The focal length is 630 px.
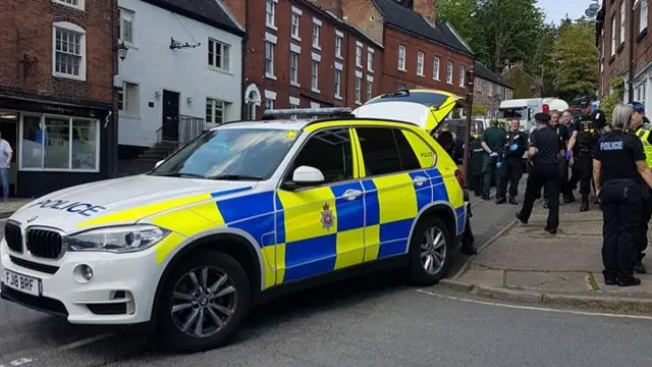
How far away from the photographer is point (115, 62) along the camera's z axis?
21.2 meters

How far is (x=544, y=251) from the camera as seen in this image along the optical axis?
8172 millimetres

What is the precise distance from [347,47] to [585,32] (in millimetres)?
27602

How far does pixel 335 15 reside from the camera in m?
38.6

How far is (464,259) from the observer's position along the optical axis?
8.00 metres

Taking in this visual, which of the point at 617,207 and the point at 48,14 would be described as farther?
the point at 48,14

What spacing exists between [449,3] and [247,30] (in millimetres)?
44336

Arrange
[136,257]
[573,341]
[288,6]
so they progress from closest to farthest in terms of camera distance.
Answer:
[136,257], [573,341], [288,6]

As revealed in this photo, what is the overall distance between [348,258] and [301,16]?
2925 centimetres

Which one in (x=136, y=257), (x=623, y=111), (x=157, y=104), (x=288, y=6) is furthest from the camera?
(x=288, y=6)

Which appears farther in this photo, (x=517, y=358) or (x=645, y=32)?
(x=645, y=32)

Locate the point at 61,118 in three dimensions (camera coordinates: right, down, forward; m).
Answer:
(-8.31, -2.03, 19.77)

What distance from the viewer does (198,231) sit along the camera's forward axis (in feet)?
14.4

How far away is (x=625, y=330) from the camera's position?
521cm

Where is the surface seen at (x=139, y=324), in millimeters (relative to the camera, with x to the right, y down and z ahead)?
(-1236, 933, 4156)

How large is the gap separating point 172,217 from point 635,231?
14.9ft

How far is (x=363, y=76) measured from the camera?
40.8m

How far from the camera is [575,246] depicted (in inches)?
329

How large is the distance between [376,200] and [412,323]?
1194mm

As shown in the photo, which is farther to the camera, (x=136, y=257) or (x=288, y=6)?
(x=288, y=6)

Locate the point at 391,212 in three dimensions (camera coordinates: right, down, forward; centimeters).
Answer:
(63, 28, 607)

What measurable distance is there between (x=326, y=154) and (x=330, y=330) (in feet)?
5.14

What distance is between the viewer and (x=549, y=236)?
916cm
